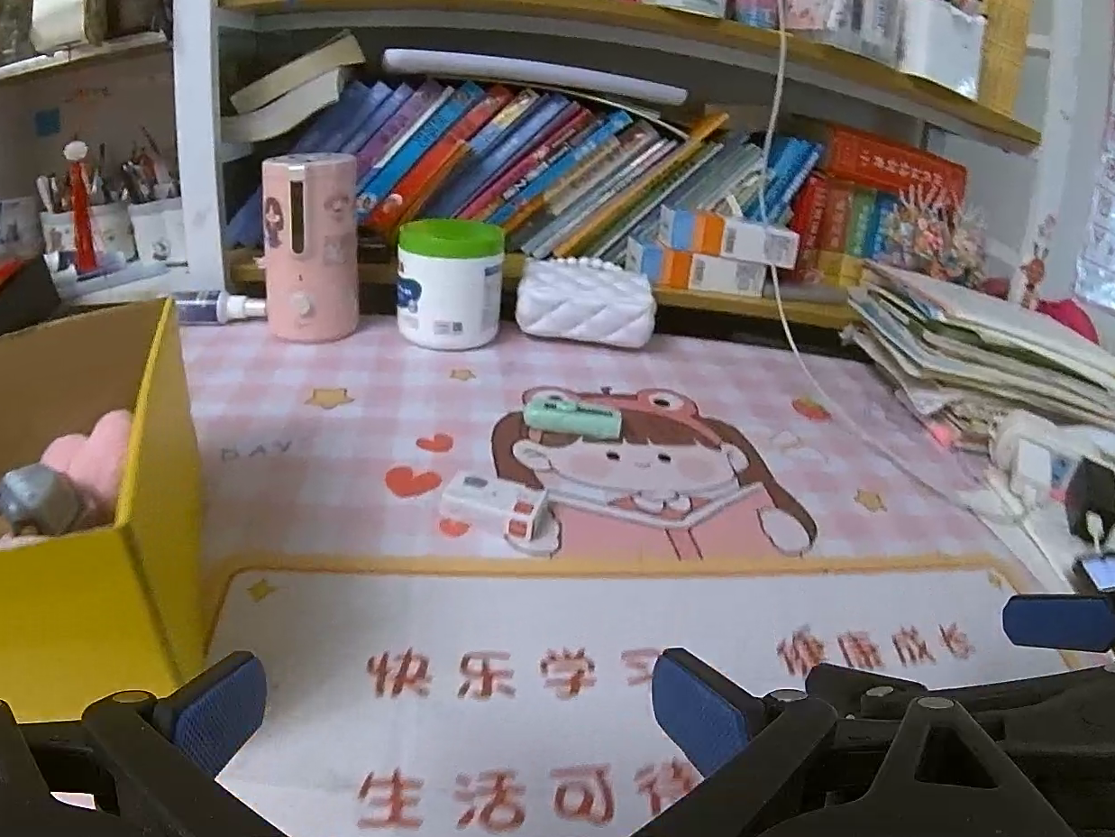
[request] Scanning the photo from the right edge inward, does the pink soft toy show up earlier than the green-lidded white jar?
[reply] No
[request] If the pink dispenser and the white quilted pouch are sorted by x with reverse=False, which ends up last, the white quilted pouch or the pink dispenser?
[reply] The white quilted pouch
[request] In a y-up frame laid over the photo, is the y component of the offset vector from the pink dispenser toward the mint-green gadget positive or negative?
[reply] Negative
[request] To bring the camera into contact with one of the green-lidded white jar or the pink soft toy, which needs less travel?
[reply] The pink soft toy
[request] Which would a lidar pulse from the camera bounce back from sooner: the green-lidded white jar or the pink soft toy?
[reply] The pink soft toy
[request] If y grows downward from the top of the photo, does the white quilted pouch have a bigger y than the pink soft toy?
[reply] No
